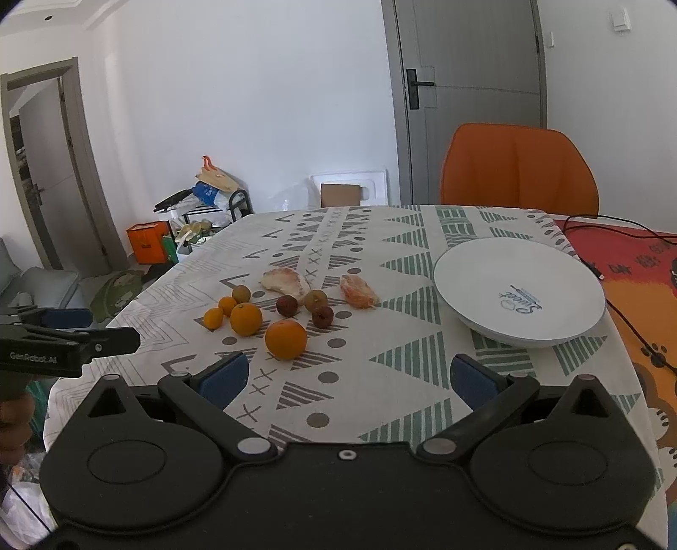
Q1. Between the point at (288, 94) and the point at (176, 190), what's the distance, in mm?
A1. around 1162 mm

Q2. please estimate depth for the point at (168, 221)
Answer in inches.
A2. around 81.1 in

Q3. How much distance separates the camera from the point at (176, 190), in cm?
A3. around 211.5 cm

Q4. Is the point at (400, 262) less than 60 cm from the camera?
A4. yes

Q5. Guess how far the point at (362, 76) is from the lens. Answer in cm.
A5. around 150.3 cm

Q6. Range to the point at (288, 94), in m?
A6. around 1.632 m

